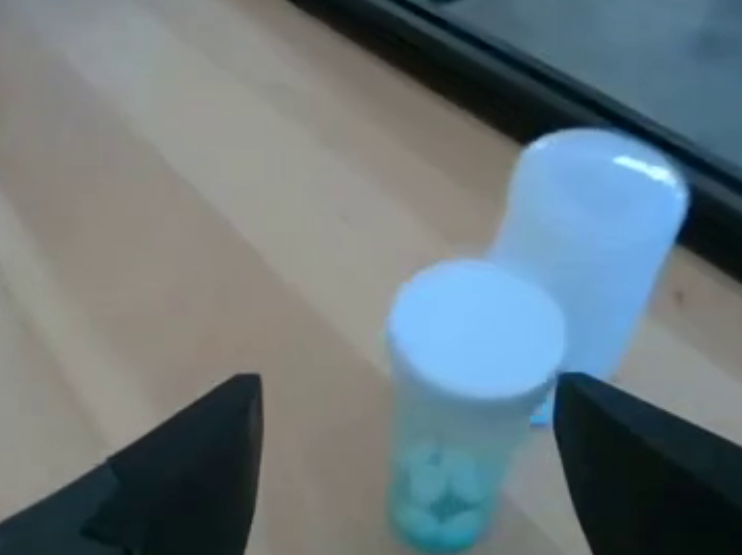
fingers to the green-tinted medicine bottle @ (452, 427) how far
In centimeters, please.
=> About 0.8 centimeters
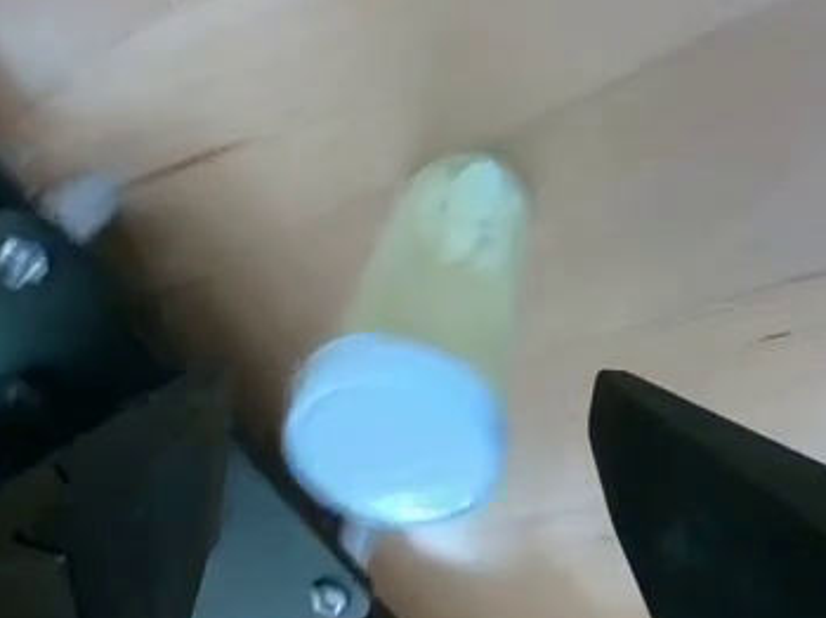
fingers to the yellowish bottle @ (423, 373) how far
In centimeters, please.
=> About 2.1 centimeters
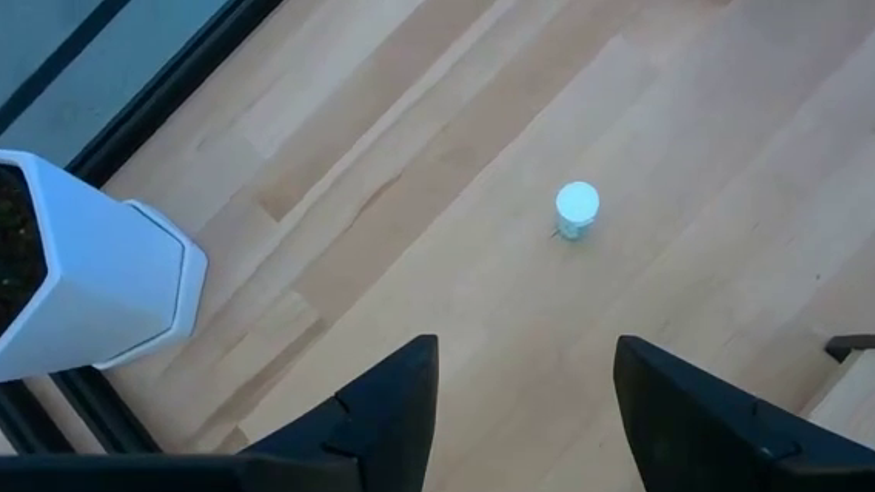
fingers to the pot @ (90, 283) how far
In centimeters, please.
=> About 30.4 centimeters
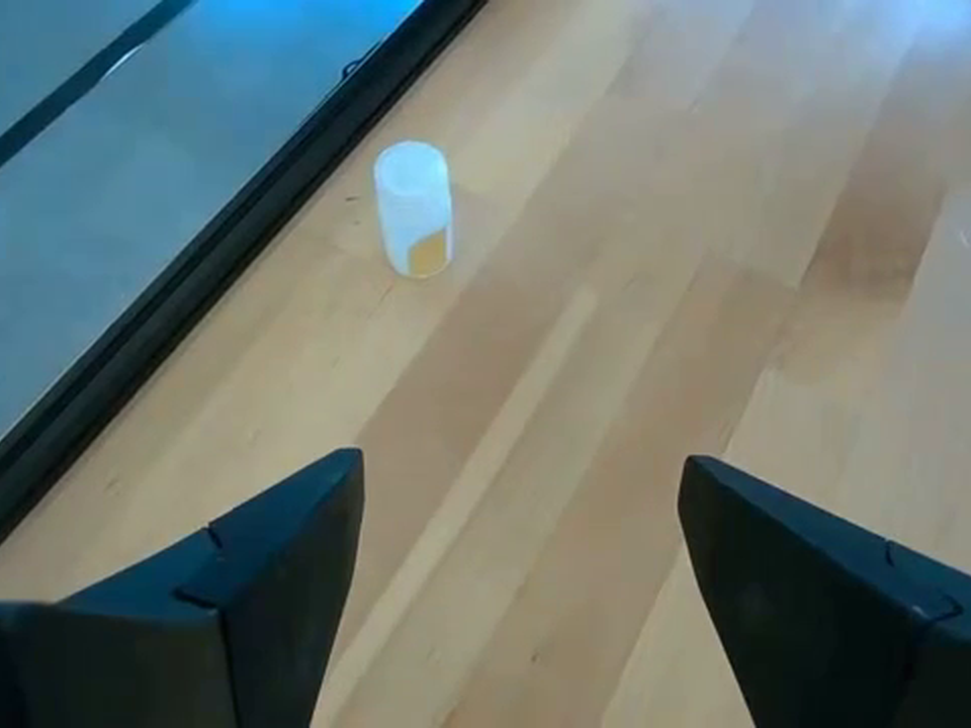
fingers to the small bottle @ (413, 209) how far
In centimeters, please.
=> About 19.5 centimeters
